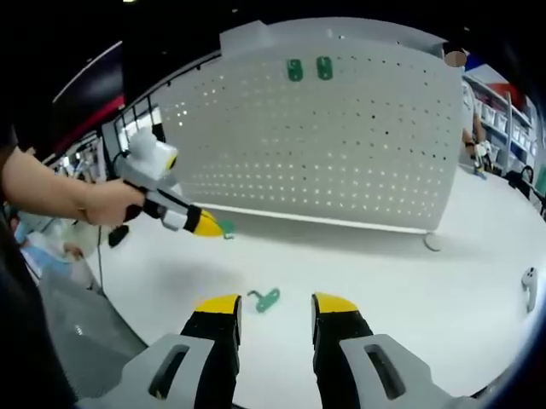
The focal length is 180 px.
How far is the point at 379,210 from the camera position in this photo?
329 mm

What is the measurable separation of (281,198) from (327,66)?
11.45 inches

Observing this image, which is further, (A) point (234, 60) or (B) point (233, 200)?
(B) point (233, 200)

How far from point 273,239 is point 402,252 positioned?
0.264 metres

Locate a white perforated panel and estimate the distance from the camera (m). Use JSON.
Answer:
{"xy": [341, 145], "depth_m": 0.292}

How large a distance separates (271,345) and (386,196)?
32.3 cm

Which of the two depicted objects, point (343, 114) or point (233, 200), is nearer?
point (343, 114)

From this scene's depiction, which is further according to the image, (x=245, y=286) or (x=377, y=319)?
(x=245, y=286)

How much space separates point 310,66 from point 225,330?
348 mm

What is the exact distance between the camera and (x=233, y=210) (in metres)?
0.477

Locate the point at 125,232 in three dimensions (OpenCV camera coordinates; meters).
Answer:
(-0.487, 0.069, 0.433)

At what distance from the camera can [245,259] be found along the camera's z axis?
1.073 ft

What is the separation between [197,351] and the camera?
0.045m

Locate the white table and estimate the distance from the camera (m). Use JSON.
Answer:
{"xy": [384, 264], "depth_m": 0.269}

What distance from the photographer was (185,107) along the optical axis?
1.158 ft

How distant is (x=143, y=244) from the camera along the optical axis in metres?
0.386

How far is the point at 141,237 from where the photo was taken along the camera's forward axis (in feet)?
1.371

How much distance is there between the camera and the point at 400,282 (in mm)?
229

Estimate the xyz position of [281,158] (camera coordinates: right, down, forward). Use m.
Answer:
(0.012, -0.105, 0.348)
